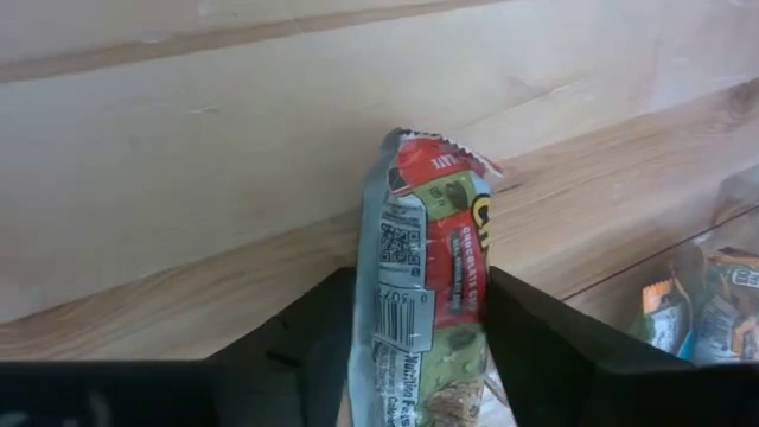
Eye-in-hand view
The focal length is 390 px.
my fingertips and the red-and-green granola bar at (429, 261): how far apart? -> About 0.026 metres.
